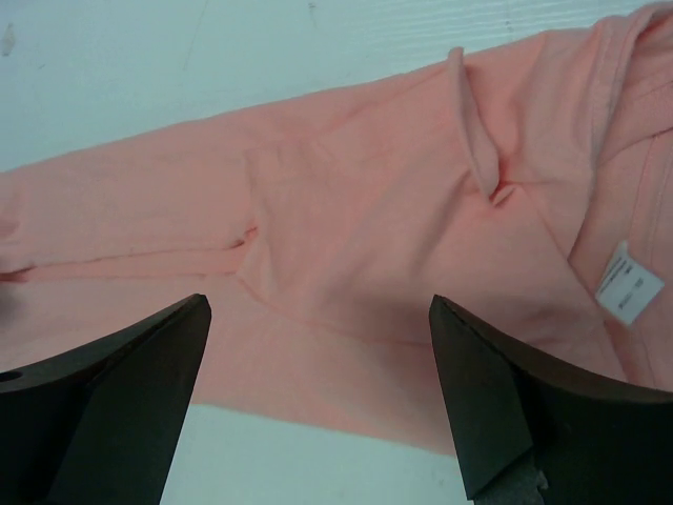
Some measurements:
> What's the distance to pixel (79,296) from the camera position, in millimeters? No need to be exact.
About 409 mm.
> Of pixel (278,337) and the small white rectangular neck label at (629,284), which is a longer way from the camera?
Pixel (278,337).
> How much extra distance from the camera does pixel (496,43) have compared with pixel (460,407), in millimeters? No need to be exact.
About 108 mm.
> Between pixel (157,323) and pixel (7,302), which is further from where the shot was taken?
Pixel (7,302).
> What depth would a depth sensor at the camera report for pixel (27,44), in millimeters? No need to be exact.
About 415 mm.
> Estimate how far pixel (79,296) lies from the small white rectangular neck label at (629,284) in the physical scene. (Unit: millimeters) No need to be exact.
About 453 mm.
